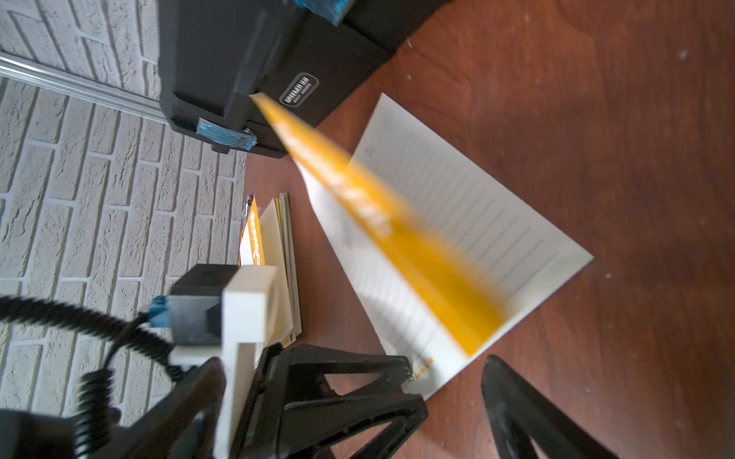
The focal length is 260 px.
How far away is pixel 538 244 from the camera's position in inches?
4.94

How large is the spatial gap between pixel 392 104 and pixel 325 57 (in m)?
0.071

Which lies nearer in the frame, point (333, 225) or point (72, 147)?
point (333, 225)

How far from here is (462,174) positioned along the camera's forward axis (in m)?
0.165

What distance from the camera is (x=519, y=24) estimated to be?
148mm

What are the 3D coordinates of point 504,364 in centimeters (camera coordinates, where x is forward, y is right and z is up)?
(8.6, 5.0, -4.4)

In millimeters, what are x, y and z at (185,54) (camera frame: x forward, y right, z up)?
(236, -155, 146)

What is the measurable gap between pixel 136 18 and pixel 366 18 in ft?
1.795

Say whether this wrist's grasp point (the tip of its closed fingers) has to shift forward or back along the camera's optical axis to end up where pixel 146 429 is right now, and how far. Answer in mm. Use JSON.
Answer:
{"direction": "back", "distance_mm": 32}

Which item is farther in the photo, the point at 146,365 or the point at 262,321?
the point at 146,365

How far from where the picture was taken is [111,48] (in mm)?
538

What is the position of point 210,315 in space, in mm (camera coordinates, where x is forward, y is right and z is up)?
(123, -69, -40)

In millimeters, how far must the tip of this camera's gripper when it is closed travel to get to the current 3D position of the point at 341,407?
68

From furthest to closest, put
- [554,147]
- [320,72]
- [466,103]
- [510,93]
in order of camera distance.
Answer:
1. [320,72]
2. [466,103]
3. [510,93]
4. [554,147]

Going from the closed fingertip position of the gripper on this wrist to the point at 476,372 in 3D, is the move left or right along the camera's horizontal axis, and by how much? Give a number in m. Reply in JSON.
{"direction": "right", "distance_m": 0.067}

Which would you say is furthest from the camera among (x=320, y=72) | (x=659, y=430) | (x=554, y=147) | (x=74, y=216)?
(x=74, y=216)

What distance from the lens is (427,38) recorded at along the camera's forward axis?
20.6 cm

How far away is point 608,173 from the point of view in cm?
11.0

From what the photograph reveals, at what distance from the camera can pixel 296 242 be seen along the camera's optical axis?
0.369 metres

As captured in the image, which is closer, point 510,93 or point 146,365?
point 510,93

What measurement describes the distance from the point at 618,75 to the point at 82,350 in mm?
872

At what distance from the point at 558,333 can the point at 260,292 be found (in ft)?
0.453

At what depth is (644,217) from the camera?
0.327 ft

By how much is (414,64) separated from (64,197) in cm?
78.2

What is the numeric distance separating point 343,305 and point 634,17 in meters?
0.252

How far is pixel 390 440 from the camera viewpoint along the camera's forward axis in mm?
155

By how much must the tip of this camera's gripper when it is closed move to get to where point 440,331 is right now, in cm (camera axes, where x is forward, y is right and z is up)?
(6.8, 5.4, -1.3)
